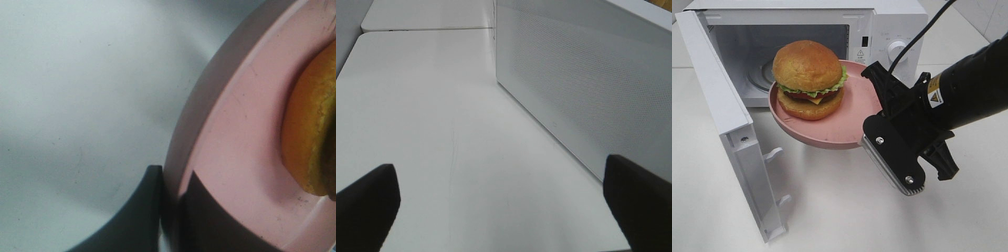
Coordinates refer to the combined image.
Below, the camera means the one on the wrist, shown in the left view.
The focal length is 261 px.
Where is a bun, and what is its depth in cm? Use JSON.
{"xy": [309, 131], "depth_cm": 12.3}
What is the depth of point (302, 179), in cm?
13.3
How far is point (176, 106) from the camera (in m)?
0.30
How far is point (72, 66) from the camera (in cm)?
22.2
